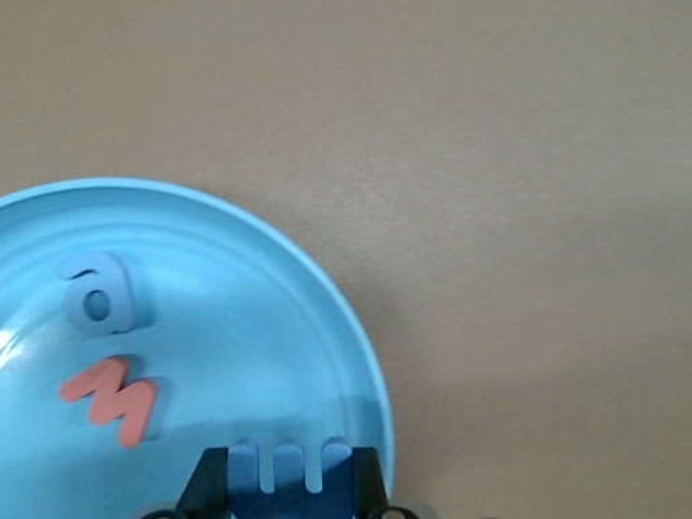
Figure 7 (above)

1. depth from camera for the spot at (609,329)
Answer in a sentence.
In camera coordinates, the spot at (609,329) has a depth of 22.9 centimetres.
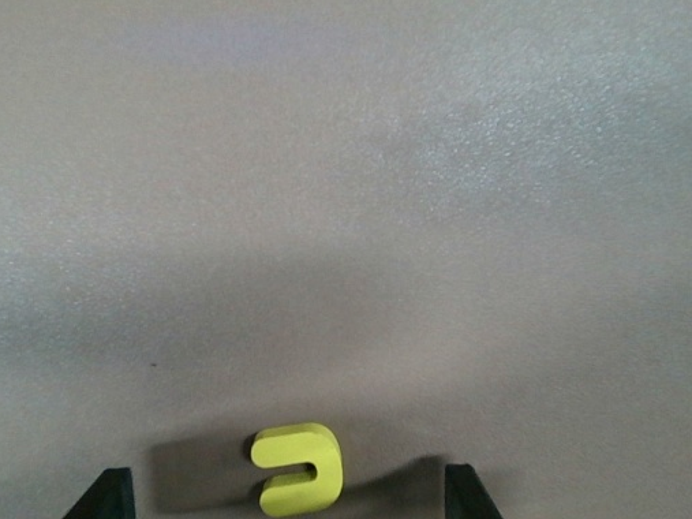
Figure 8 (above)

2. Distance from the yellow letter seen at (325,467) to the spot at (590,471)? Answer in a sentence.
As the crow flies, the spot at (590,471) to the yellow letter seen at (325,467) is 7.8 centimetres.
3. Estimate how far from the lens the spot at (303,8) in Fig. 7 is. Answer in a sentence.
The distance from the camera to the spot at (303,8) in Fig. 7 is 21.7 centimetres.
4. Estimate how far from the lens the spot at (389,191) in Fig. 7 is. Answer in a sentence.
From where the picture was taken, the spot at (389,191) in Fig. 7 is about 21.9 centimetres away.
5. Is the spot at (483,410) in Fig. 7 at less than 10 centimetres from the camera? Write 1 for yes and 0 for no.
0
